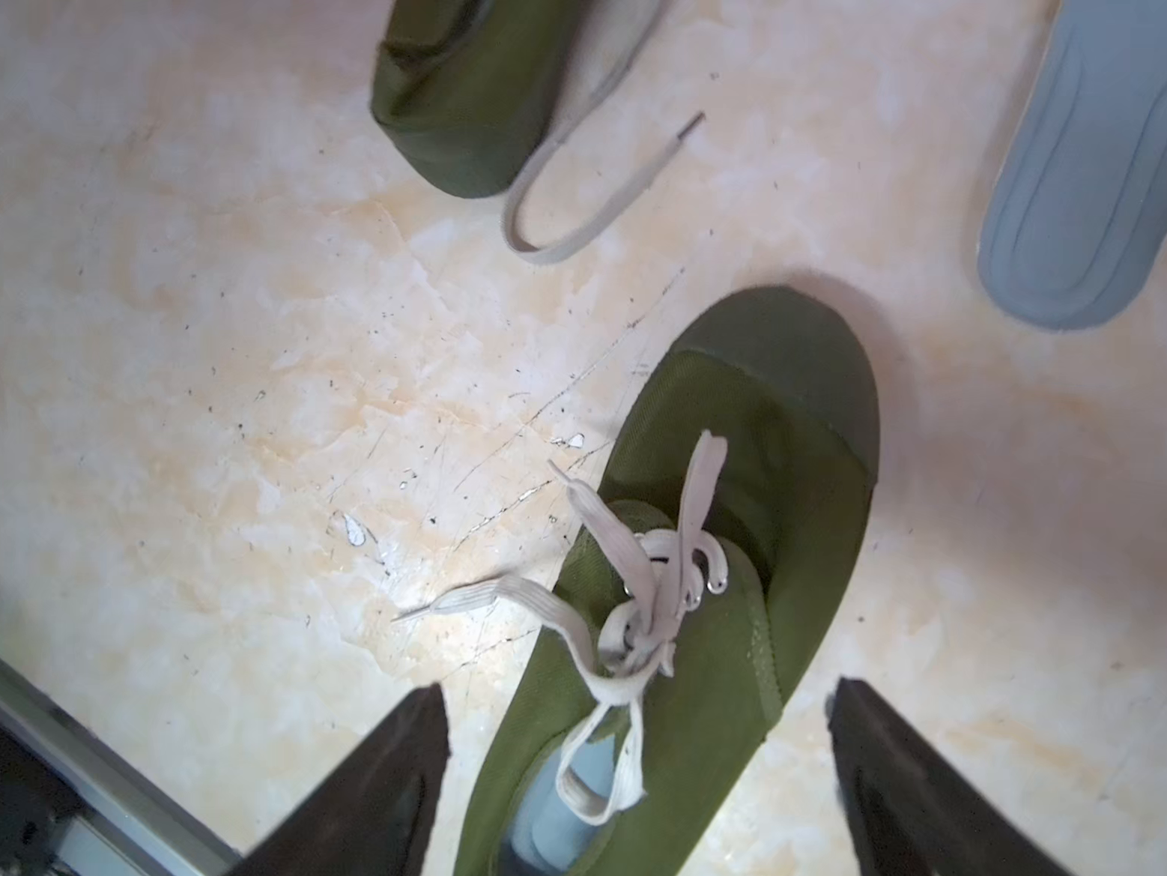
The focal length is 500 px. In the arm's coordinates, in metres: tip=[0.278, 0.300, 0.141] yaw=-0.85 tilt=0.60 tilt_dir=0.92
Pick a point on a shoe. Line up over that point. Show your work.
Shoe: at (604, 832)
Spot straight below the gripper: (657, 655)
Error right in the picture ≈ -0.022 m
Error up in the picture ≈ -0.067 m
Picture right, in the arm's axes = (cos(yaw), sin(yaw)) = (cos(-0.85), sin(-0.85)) = (0.660, -0.751)
Picture up, in the arm's axes = (-sin(yaw), cos(yaw)) = (0.751, 0.660)
Move = error right * picture right + error up * picture up = -0.022 * (0.660, -0.751) + (-0.067) * (0.751, 0.660) = (-0.065, -0.028) m
New position = tip + move = (0.278, 0.300) + (-0.065, -0.028) = (0.213, 0.272) m
Length of the move = sqrt((-0.065)^2 + (-0.028)^2) = 0.071 m
Lined up already (within 0.02 m)? 0.071 >= 0.02, so no
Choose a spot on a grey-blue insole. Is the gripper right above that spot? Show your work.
Grey-blue insole: at (1138, 67)
Spot straight below the gripper: (657, 655)
Error right in the picture ≈ 0.195 m
Error up in the picture ≈ 0.211 m
Picture right, in the arm's axes = (cos(yaw), sin(yaw)) = (cos(-0.85), sin(-0.85)) = (0.660, -0.751)
Picture up, in the arm's axes = (-sin(yaw), cos(yaw)) = (0.751, 0.660)
Move = error right * picture right + error up * picture up = 0.195 * (0.660, -0.751) + 0.211 * (0.751, 0.660) = (0.287, -0.007) m
New position = tip + move = (0.278, 0.300) + (0.287, -0.007) = (0.565, 0.293) m
Length of the move = sqrt(0.287^2 + (-0.007)^2) = 0.287 m
Lined up (within 0.02 m)? 0.287 >= 0.02, so no
